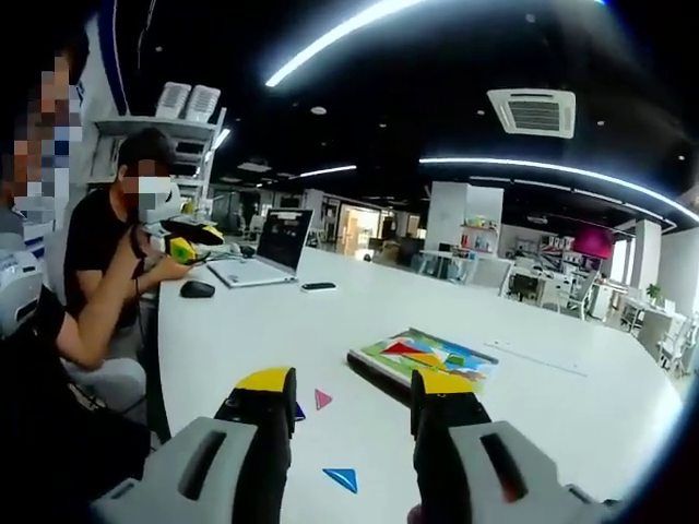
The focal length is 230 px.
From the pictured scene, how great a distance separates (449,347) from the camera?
0.379 metres

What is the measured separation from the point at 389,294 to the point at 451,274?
14.216ft

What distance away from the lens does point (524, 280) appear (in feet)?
8.809

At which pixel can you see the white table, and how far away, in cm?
[261, 326], 42.4 cm

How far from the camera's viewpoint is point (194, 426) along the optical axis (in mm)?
49

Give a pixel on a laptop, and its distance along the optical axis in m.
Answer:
(265, 254), 0.941 m

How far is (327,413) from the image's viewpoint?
0.761 ft

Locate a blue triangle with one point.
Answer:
[342, 478]

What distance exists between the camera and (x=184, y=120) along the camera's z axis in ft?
4.608

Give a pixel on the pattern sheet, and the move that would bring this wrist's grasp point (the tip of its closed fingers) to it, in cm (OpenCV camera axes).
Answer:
[427,357], offset (11.3, 10.0, 21.8)

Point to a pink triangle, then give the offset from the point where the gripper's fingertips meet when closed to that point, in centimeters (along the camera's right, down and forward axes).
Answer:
(323, 397), offset (-4.8, 11.7, 13.2)

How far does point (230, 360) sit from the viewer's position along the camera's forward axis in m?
0.294

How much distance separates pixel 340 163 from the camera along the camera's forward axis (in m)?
4.781

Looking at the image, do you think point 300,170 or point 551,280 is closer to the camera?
point 551,280

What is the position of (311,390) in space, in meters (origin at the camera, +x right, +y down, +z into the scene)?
(-0.054, 0.168, 0.270)

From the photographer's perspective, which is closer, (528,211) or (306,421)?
(306,421)

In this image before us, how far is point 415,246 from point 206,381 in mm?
5474

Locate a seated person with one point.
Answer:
(105, 255)

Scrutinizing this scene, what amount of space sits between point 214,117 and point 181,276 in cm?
365.8

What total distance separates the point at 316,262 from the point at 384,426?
1.047 metres

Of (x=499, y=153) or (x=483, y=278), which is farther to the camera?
(x=499, y=153)

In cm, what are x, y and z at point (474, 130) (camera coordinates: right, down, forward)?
(165.7, -180.6, 243.4)

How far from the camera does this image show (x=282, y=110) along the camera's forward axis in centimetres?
284.7
